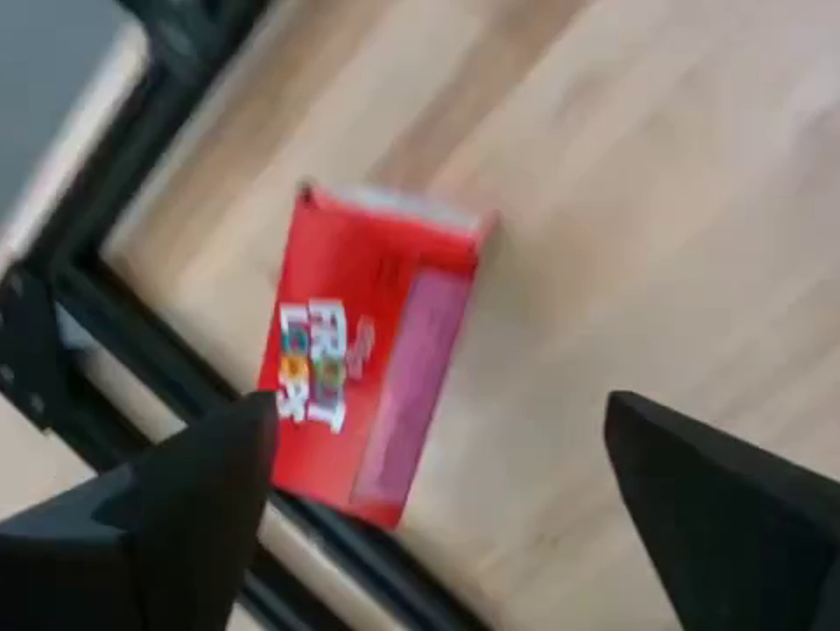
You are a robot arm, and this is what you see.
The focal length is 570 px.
In the wrist view, the vertical jog that puts the tool tip in line with the red box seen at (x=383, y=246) is 29 millimetres up.
Compared with the fingertips, the red box sits off to the side by 13 millimetres left.
Along the tool axis, the red box sits beyond the tool tip by 22 millimetres.
